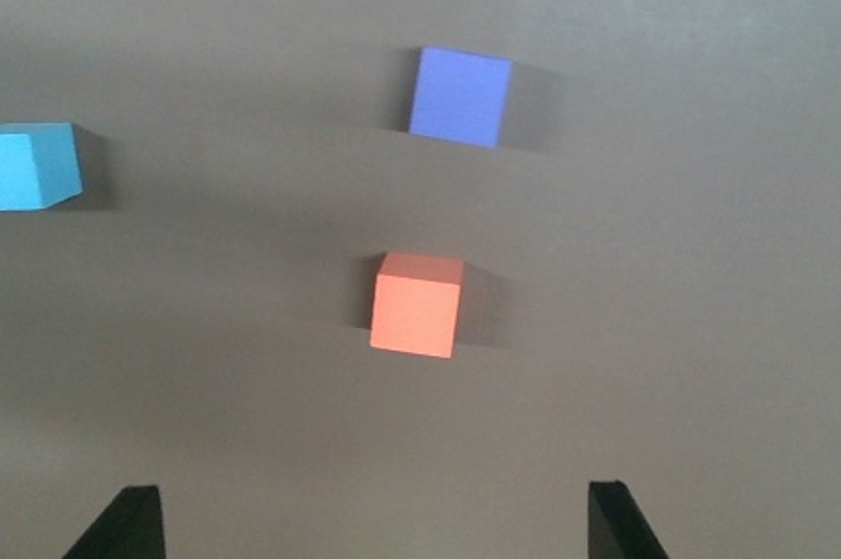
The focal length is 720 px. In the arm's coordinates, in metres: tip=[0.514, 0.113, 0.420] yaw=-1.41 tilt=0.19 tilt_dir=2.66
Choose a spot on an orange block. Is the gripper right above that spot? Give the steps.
Orange block: at (416, 287)
Going straight down, the gripper lands at: (466, 166)
Gap right in the image ≈ -0.033 m
Gap up in the image ≈ -0.081 m
Image right, in the arm's axes = (cos(yaw), sin(yaw)) = (cos(-1.41), sin(-1.41)) = (0.160, -0.987)
Image up, in the arm's axes = (-sin(yaw), cos(yaw)) = (0.987, 0.160)
Move = gap right · image right + gap up · image up = -0.033 · (0.160, -0.987) + (-0.081) · (0.987, 0.160) = (-0.085, 0.020) m
Goal = tip + move = (0.514, 0.113) + (-0.085, 0.020) = (0.429, 0.133) m
Length of the move = √((-0.085)² + 0.020²) = 0.087 m
Lined up (within 0.02 m)? 0.087 ≥ 0.02, so no
